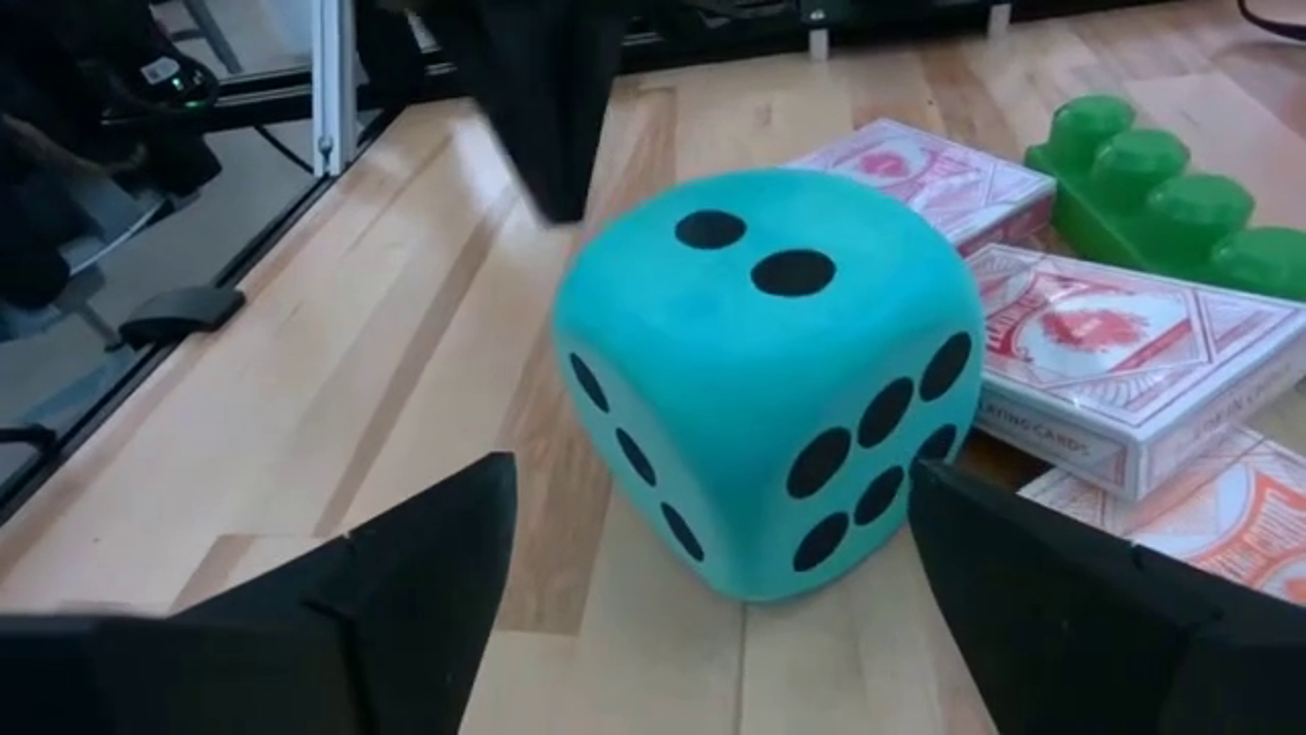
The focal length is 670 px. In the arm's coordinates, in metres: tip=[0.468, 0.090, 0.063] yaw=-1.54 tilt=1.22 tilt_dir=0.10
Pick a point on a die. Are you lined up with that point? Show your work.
Die: pixel (766, 378)
Where the gripper would land if lowered vertically: (758, 682)
Offset right in the picture: about 0.011 m
Offset up in the picture: about 0.021 m
Picture right, in the arm's axes = (cos(yaw), sin(yaw)) = (cos(-1.54), sin(-1.54)) = (0.031, -1.000)
Picture up, in the arm's axes = (-sin(yaw), cos(yaw)) = (1.000, 0.031)
Move = offset right * picture right + offset up * picture up = 0.011 * (0.031, -1.000) + 0.021 * (1.000, 0.031) = (0.021, -0.010) m
Goal = tip + move = (0.468, 0.090) + (0.021, -0.010) = (0.489, 0.080) m
Distance to move = sqrt(0.021^2 + (-0.010)^2) = 0.023 m
Lined up (within 0.02 m)? 0.023 >= 0.02, so no
